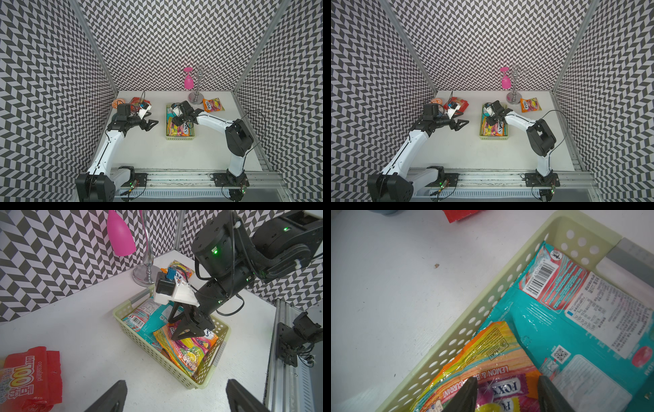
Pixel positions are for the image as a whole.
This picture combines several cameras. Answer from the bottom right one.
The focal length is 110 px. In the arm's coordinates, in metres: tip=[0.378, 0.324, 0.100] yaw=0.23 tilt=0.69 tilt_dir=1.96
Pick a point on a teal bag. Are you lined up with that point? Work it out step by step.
Teal bag: pixel (575, 332)
Spot straight below the gripper: (506, 380)
Error right in the image ≈ 0.067 m
Error up in the image ≈ 0.039 m
Image right, in the arm's axes = (cos(yaw), sin(yaw)) = (cos(0.23), sin(0.23)) = (0.974, 0.228)
Image up, in the arm's axes = (-sin(yaw), cos(yaw)) = (-0.228, 0.974)
Move = error right × image right + error up × image up = 0.067 × (0.974, 0.228) + 0.039 × (-0.228, 0.974) = (0.056, 0.053) m
Goal = tip + move = (0.378, 0.324) + (0.056, 0.053) = (0.434, 0.377) m
Length of the move = √(0.056² + 0.053²) = 0.077 m
Lined up (within 0.02 m)? 0.077 ≥ 0.02, so no
